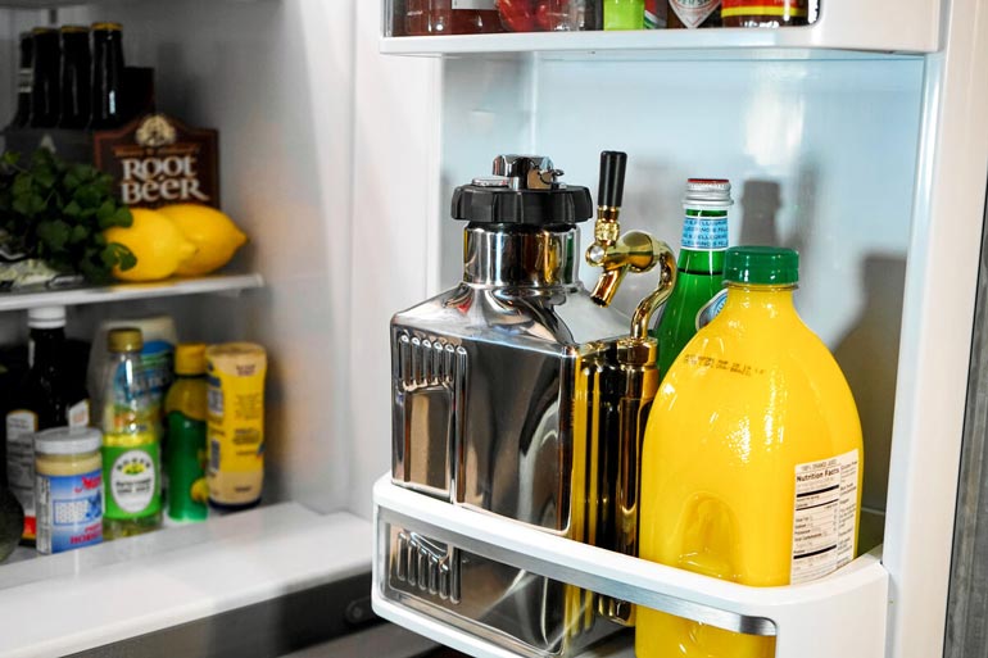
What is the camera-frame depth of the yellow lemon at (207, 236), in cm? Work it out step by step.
Edges: (157, 209), (246, 242)
Physical span across the line of sight ≈ 12.5 cm
Apparent span = √((246 - 157)² + (242 - 209)²) = 95 px
Focal length ≈ 1100 px
Depth = focal length × physical span / apparent span = 1100 × 12.5 / 95 = 144.7 cm
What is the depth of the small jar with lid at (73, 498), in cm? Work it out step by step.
Edges: (67, 426), (70, 550)
Physical span across the line of sight ≈ 14.5 cm
Apparent span = √((70 - 67)² + (550 - 426)²) = 124 px
Depth = focal length × physical span / apparent span = 1100 × 14.5 / 124 = 128.6 cm
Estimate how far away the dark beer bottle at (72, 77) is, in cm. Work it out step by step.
Edges: (75, 25), (73, 130)
Physical span across the line of sight ≈ 13.9 cm
Apparent span = √((75 - 73)² + (130 - 25)²) = 105 px
Depth = focal length × physical span / apparent span = 1100 × 13.9 / 105 = 145.6 cm
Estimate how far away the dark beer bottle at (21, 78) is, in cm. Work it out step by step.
Edges: (31, 31), (17, 128)
Physical span across the line of sight ≈ 13.2 cm
Apparent span = √((31 - 17)² + (128 - 31)²) = 98 px
Depth = focal length × physical span / apparent span = 1100 × 13.2 / 98 = 148.2 cm
